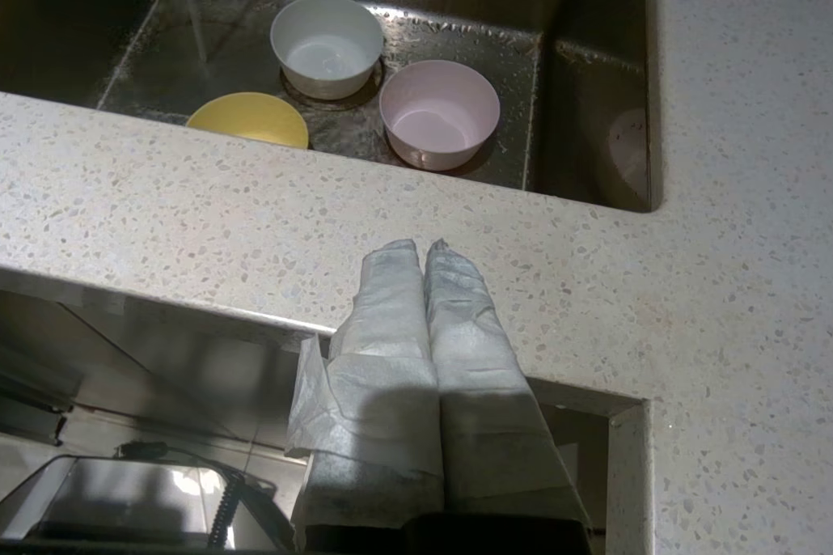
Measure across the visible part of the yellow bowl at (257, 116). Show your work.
True size ≈ 10.8 cm
Edge pixels: (202, 105), (306, 126)
Size in the image = √((306 - 202)² + (126 - 105)²) = 106 px
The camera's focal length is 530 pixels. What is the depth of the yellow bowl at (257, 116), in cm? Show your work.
Depth = focal length · true size / size in the image = 530 · 10.8 / 106 = 54.0 cm
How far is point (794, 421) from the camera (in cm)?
22.9
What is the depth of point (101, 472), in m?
0.764
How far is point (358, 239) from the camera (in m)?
0.260
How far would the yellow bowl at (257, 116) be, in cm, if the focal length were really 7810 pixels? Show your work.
Depth = focal length · true size / size in the image = 7810 · 10.8 / 106 = 795.7 cm
